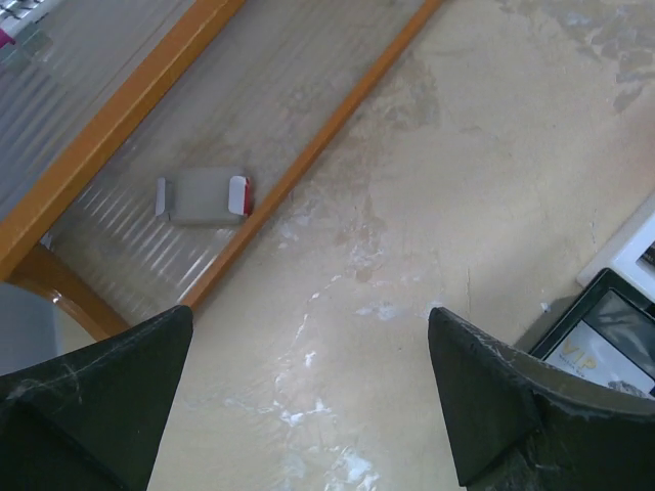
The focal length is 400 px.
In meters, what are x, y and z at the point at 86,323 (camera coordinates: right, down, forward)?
(-0.197, 0.060, 0.316)

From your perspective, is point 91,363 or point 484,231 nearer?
point 91,363

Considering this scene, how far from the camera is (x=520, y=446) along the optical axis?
3.09 inches

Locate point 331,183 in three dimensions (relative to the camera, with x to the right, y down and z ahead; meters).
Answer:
(-0.001, -0.059, 0.358)

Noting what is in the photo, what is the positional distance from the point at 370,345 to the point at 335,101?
224 mm

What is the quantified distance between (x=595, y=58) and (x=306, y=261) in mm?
314

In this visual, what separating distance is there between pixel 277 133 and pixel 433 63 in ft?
0.523

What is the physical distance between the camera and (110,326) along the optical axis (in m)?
0.328

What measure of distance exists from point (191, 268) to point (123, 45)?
0.594ft

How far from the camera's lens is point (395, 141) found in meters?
0.358

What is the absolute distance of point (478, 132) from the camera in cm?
34.9

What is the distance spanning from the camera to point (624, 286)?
0.782 ft

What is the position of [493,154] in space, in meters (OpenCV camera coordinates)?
(0.140, -0.082, 0.344)

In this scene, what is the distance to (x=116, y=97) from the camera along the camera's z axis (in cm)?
21.7

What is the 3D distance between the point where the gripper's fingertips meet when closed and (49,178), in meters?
0.169

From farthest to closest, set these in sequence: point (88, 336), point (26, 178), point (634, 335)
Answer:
point (88, 336) → point (634, 335) → point (26, 178)

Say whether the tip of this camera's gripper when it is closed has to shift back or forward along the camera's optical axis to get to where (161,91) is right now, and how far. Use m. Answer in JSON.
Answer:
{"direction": "forward", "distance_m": 0.070}

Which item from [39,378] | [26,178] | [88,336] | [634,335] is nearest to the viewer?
[39,378]

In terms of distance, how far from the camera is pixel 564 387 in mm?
75

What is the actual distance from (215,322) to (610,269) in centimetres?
29.5

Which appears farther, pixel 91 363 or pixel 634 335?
pixel 634 335

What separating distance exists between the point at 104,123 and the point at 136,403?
0.557 ft

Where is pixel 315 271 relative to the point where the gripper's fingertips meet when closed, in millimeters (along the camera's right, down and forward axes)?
(-6, -5, 195)

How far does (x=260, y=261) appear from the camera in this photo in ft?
1.151

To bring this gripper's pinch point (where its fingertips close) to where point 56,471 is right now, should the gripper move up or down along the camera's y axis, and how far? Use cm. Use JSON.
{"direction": "down", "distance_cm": 1.7}

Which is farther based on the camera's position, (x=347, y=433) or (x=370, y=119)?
(x=370, y=119)

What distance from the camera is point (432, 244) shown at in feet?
1.099
